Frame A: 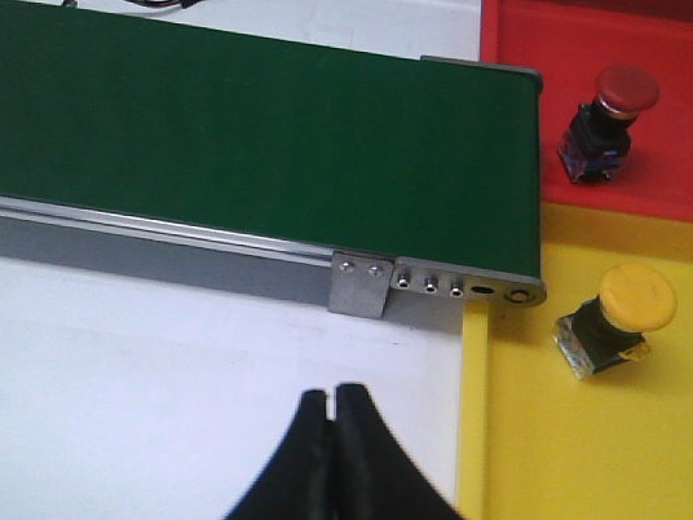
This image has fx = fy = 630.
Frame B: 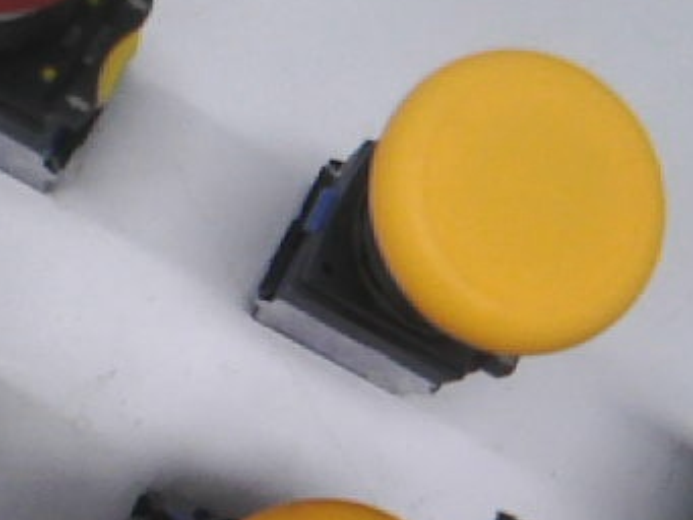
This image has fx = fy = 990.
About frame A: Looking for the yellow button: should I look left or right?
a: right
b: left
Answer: a: right
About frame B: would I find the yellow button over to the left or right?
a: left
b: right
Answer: b: right
